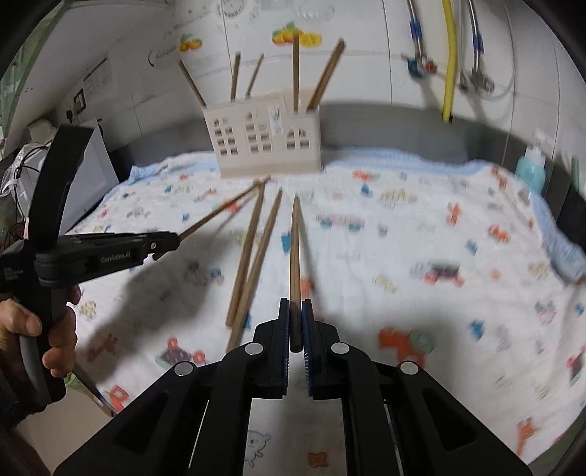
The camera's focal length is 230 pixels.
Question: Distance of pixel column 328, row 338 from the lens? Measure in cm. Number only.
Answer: 8.6

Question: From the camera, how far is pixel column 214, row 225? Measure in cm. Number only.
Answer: 28.0

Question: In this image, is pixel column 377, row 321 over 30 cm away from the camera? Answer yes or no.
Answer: no

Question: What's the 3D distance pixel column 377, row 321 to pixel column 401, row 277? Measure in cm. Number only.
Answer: 5.2

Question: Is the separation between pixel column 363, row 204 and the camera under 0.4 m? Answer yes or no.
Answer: yes

